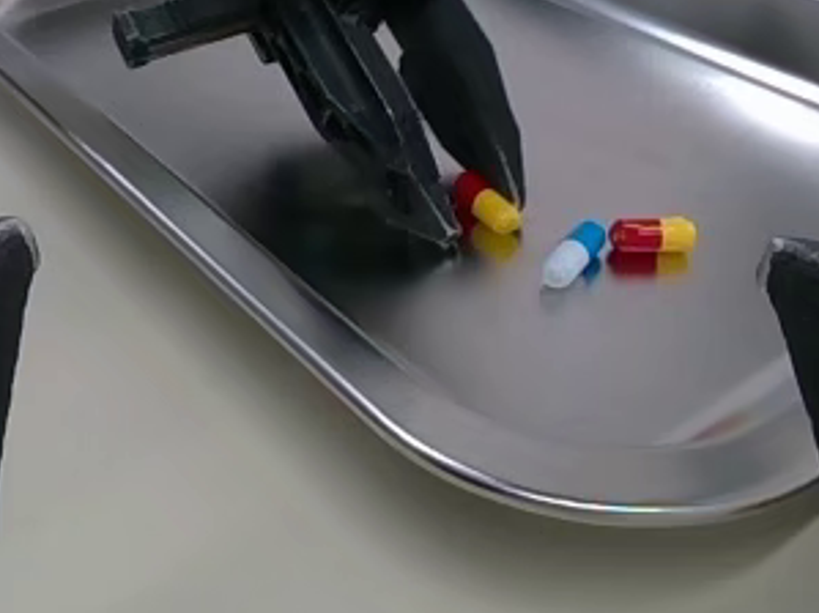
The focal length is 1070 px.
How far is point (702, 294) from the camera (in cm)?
23.7
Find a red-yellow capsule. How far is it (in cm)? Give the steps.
Location: (634, 233)
Edge pixels: (612, 235), (697, 235)
Apparent size = 697 - 612 = 85 px
True size ≈ 2.0 cm
Distance = focal length × true size / apparent size = 1070 × 2.0 / 85 = 25.2 cm
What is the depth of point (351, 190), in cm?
27.0
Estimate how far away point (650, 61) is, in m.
0.33
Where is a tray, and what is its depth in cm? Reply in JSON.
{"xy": [762, 102], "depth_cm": 30.1}
